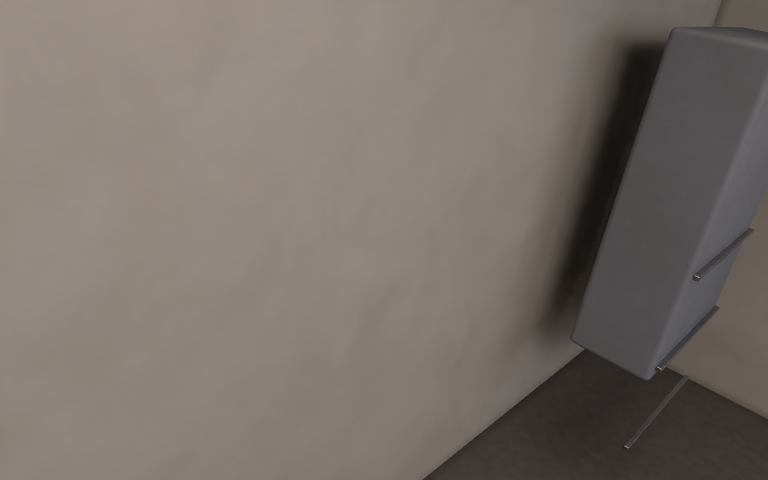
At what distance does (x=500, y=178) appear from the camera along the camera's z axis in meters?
1.827

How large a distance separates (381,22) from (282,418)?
3.027 ft

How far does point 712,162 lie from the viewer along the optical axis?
1798mm

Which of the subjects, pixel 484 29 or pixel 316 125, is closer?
pixel 316 125

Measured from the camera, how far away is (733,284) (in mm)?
2894

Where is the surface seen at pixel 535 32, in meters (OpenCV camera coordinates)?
(0.399, -0.546, 1.650)

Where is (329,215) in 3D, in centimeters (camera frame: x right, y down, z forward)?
(-11.5, -5.2, 132.8)

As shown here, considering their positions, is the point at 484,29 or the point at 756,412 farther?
the point at 756,412

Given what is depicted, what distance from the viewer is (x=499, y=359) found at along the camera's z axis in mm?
2400

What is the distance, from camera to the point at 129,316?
1.051 m

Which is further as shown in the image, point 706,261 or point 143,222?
point 706,261

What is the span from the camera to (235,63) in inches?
39.68

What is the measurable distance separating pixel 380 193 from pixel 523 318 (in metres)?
1.199

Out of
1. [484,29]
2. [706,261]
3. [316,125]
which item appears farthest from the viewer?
[706,261]

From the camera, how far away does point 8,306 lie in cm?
89.0

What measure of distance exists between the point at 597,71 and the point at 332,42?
1196 millimetres

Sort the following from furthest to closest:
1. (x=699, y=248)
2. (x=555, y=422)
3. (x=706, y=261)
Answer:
1. (x=555, y=422)
2. (x=706, y=261)
3. (x=699, y=248)

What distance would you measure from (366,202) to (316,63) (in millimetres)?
367

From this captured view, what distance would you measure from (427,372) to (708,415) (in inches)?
66.43

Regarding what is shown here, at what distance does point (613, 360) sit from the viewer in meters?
2.157

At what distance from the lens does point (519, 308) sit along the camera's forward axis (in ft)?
7.690

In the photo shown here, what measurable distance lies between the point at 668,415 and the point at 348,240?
214.7 cm

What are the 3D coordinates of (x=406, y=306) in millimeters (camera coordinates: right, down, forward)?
(62, 182, 1718)
